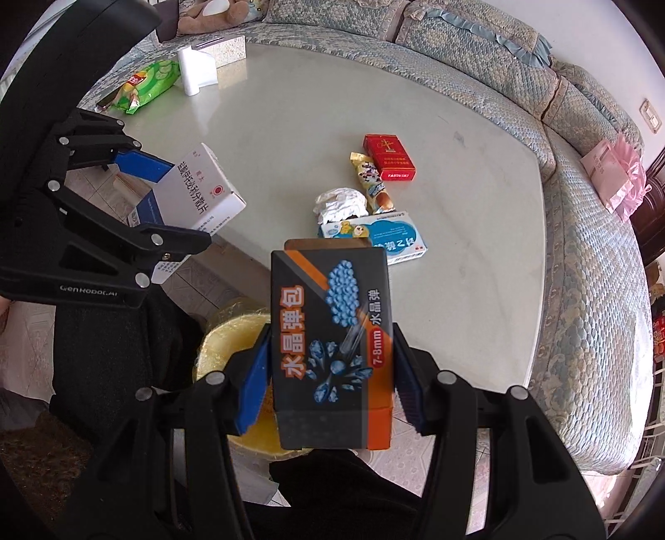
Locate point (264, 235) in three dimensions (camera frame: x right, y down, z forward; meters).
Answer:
(-0.085, -0.039, 0.304)

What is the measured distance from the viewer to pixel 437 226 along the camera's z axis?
1.124 feet

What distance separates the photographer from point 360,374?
0.096 m

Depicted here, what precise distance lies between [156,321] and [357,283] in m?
0.352

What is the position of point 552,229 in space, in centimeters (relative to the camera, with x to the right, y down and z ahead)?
(47.2, -8.0, 39.7)

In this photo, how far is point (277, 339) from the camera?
0.328 feet

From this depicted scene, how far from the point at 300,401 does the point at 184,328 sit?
394 millimetres

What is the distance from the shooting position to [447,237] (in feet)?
1.103

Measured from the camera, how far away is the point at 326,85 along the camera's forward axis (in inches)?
19.54

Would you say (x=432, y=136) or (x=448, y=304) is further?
(x=432, y=136)

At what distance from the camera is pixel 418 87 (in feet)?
1.862

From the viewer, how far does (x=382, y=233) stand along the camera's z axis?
0.950 feet

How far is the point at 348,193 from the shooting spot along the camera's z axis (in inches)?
11.95

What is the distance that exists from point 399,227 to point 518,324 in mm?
228

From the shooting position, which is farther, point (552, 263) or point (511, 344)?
point (552, 263)

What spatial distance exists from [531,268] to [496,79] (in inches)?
49.31

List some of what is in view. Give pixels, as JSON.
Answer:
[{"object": "yellow round bin", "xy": [233, 341]}]

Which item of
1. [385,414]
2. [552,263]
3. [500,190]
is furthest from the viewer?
[500,190]
